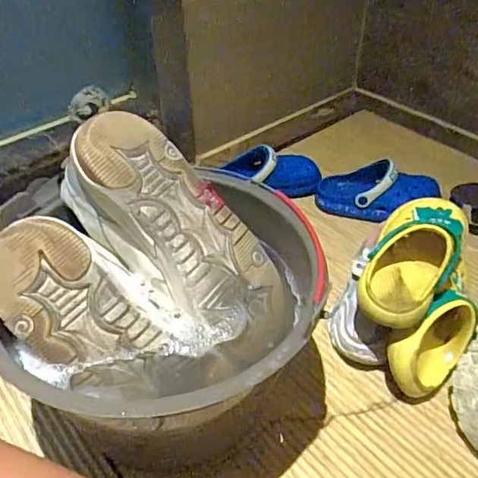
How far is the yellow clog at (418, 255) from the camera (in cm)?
50.7
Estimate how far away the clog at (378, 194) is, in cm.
72.0
